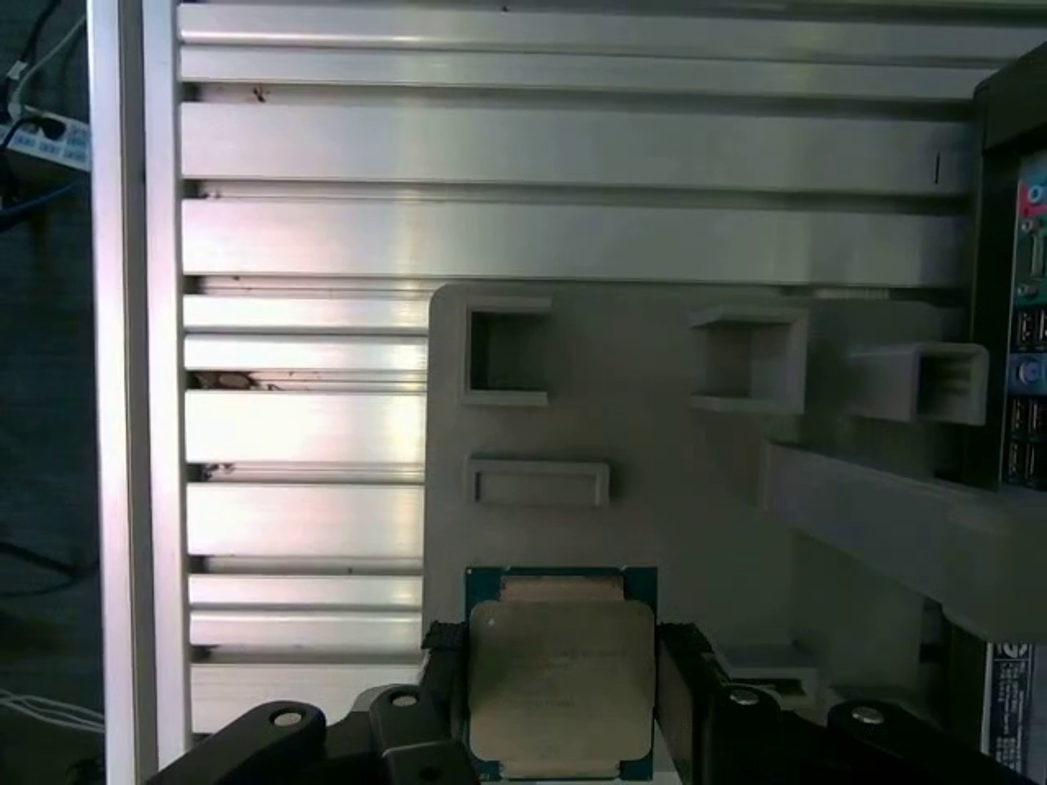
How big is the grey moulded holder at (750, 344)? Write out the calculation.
True size ≈ 3.9 cm
Edges: (749, 306), (749, 414)
Size in pixels = 414 − 306 = 108 px
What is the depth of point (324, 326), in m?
0.27
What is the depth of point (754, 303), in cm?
27.1
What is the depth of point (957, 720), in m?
0.28
